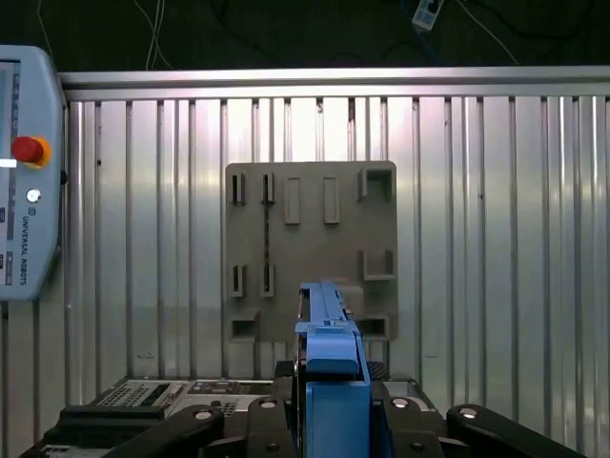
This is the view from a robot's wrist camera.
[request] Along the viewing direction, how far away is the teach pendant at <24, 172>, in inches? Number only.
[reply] 17.1
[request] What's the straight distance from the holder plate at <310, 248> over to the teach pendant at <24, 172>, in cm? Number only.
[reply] 34.6
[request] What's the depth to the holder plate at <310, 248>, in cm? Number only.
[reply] 46.0
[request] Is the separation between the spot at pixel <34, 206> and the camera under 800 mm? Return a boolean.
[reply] true
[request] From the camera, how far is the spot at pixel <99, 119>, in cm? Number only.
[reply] 47.8
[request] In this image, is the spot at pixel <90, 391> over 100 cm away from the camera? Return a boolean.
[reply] false
